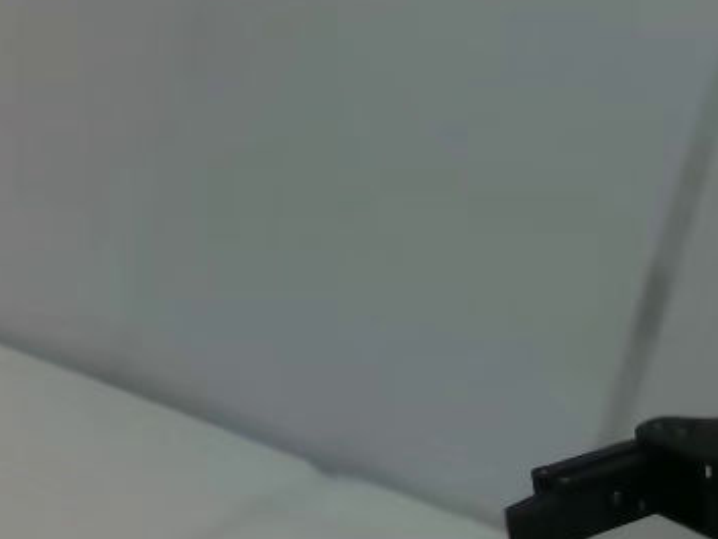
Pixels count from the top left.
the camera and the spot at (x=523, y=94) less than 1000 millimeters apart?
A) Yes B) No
A
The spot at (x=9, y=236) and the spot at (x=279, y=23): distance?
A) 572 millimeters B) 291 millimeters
B
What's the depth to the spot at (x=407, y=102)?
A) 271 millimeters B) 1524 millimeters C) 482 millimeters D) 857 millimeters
D
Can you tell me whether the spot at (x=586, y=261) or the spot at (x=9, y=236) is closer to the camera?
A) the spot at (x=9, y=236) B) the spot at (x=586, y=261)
B
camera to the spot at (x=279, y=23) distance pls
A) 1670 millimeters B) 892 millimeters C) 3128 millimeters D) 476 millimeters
B
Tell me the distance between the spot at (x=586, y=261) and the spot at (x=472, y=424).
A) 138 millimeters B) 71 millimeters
A
